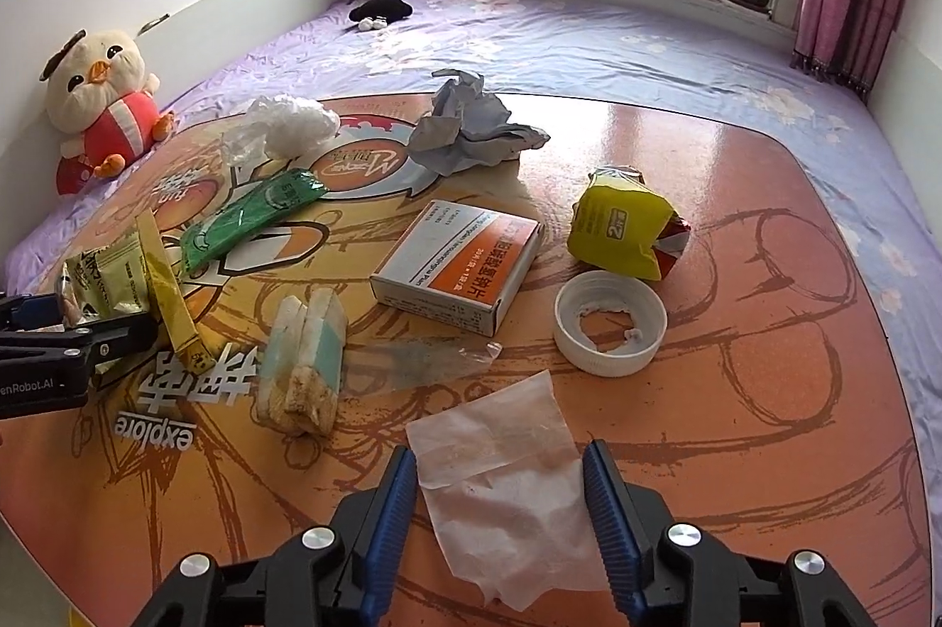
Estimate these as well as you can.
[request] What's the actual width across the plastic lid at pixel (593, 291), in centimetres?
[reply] 4.0 centimetres
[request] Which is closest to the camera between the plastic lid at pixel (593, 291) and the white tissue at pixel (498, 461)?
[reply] The white tissue
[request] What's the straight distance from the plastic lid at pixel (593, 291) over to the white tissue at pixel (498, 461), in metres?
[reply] 0.074 metres
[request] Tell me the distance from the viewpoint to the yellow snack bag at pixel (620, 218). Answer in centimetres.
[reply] 15.1 centimetres
